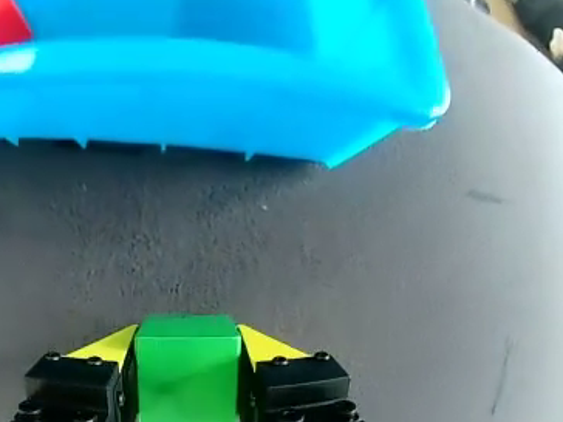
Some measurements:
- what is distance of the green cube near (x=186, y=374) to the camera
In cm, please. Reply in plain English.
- About 8.5 cm from the camera.
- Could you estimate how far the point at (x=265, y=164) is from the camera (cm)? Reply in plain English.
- The point at (x=265, y=164) sits about 13.8 cm away.
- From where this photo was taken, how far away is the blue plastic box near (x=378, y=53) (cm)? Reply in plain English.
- 9.6 cm from the camera.
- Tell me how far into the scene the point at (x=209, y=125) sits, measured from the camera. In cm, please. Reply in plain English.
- 10.4 cm or so.
